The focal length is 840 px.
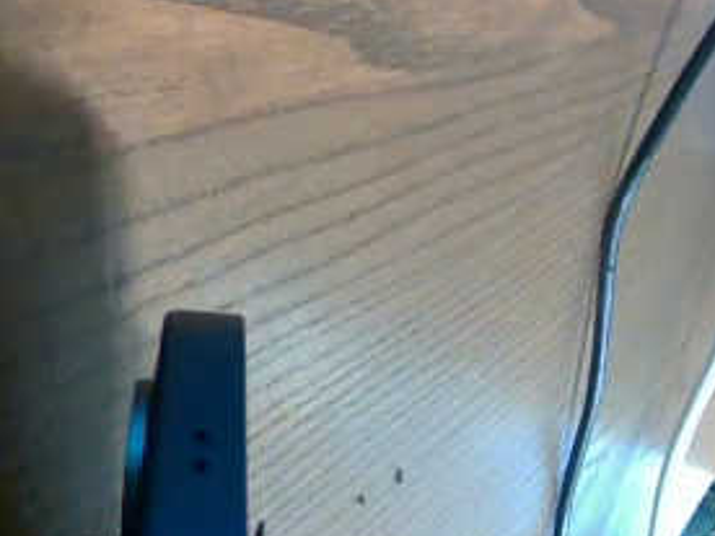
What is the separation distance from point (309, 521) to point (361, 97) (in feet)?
0.25

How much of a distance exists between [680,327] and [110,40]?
0.39m

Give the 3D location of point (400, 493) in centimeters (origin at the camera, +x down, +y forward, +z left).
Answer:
(4.9, 18.8, -0.9)

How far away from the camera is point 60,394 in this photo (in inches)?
3.52

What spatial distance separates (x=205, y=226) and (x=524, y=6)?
0.301 feet

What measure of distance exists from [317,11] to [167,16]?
0.03 metres

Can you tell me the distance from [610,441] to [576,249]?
0.516ft

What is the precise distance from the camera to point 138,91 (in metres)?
0.09

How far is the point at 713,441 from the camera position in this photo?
762 mm

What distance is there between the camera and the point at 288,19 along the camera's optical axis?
106 millimetres

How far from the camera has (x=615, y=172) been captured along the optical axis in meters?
0.26

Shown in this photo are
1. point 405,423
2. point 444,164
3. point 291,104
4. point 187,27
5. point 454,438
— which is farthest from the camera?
point 454,438

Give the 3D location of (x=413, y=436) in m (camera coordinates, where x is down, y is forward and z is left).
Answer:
(0.036, 0.184, -0.011)

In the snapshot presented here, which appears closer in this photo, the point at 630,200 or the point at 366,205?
the point at 366,205

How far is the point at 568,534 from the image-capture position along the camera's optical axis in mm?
360

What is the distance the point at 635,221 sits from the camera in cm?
29.3

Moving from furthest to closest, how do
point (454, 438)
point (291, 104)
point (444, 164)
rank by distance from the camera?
point (454, 438), point (444, 164), point (291, 104)

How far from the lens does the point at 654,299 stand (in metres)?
0.36

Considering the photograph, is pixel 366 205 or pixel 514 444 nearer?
pixel 366 205

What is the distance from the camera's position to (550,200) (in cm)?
21.4

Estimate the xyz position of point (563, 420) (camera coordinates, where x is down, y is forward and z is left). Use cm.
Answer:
(5.1, 29.6, -6.6)

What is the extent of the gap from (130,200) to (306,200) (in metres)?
0.04

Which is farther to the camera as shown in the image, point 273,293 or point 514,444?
point 514,444
